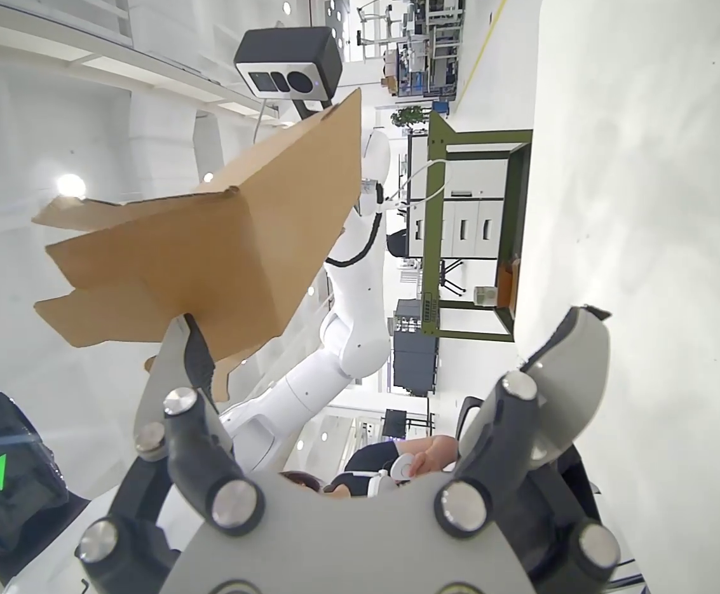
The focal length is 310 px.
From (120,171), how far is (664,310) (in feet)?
14.076

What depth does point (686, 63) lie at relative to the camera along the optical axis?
0.177 meters

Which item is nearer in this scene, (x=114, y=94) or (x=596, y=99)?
(x=596, y=99)

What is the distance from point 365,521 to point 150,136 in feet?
13.799

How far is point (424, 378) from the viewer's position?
472.3 centimetres

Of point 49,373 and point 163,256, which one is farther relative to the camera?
point 49,373

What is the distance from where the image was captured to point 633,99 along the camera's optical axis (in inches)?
9.32

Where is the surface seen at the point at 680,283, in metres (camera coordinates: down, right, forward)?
(-0.010, 0.236, 0.200)

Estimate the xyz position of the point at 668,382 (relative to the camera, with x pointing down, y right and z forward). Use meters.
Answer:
(0.067, 0.238, 0.212)

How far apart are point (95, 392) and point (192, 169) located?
2.694m

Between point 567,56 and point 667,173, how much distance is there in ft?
0.811

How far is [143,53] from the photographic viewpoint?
2748 millimetres

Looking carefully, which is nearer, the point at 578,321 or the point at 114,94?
the point at 578,321

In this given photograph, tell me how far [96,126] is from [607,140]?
4.215 meters

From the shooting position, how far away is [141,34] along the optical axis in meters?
2.771

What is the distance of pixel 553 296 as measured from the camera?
1.339ft

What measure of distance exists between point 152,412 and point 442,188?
0.869 metres

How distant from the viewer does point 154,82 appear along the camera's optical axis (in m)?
2.986

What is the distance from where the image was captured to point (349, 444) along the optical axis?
5261mm

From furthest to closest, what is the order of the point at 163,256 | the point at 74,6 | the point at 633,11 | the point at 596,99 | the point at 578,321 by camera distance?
the point at 74,6
the point at 596,99
the point at 633,11
the point at 163,256
the point at 578,321

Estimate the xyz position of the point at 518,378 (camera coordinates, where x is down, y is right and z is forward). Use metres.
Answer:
(0.022, 0.044, 0.082)

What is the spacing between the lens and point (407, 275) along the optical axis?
182.39 inches

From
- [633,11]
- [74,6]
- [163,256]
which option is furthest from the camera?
[74,6]
